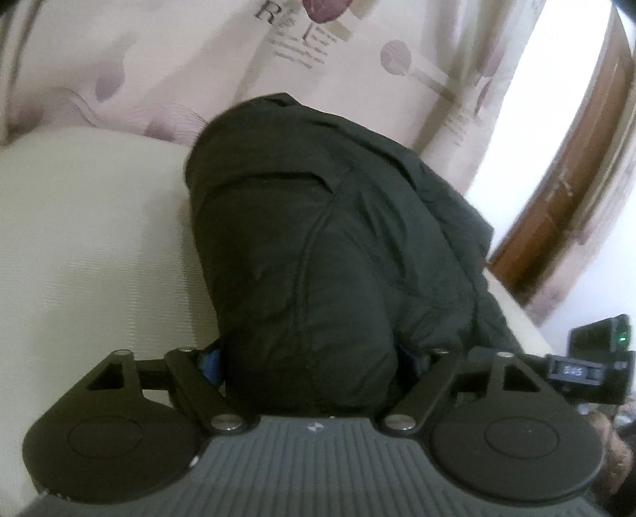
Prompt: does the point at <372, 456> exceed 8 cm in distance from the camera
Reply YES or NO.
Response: NO

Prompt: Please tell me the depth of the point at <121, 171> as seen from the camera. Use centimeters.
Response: Roughly 32.1 cm from the viewpoint.

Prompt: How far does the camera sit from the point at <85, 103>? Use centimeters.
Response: The camera is 36.4 cm from the point at <85, 103>.

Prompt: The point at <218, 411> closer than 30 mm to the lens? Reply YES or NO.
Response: NO

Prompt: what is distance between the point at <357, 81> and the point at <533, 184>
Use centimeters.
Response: It's about 87.5 cm.

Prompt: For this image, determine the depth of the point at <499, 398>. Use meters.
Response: About 0.061 m.

